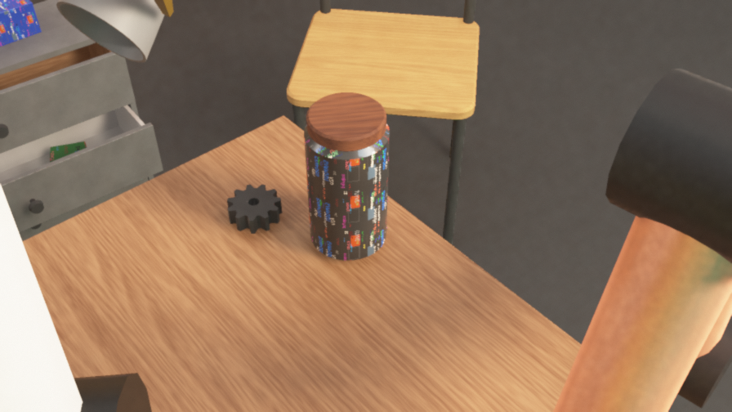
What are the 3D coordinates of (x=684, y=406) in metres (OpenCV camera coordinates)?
(0.706, 0.445, 1.726)

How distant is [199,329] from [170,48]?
2267mm

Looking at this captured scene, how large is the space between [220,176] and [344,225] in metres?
0.198

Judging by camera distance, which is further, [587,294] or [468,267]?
[587,294]

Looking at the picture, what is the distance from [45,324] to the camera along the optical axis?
1.041 ft

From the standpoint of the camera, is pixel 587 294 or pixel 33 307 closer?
pixel 33 307

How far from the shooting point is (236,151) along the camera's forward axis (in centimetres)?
88.4

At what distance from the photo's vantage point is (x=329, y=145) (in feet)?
2.179

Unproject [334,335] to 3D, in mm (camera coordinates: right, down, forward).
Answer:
(-28, 116, 696)

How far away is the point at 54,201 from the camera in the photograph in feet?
5.017

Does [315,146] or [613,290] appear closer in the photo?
[613,290]

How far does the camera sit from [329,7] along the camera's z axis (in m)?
2.061

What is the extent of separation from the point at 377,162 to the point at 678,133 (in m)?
0.407

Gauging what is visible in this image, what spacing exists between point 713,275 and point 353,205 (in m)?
0.424

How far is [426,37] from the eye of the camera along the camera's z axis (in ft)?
6.503

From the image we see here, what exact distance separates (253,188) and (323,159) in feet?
0.524

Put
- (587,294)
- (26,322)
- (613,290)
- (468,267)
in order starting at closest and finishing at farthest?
(26,322), (613,290), (468,267), (587,294)

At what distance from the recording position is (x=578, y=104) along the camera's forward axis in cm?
255.4

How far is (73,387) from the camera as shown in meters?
0.348

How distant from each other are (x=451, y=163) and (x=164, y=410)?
4.316 feet

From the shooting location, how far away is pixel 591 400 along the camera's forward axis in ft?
1.178

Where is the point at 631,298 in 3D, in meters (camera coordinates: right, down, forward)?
(0.112, 0.039, 0.329)

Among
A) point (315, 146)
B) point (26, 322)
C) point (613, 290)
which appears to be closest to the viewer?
point (26, 322)
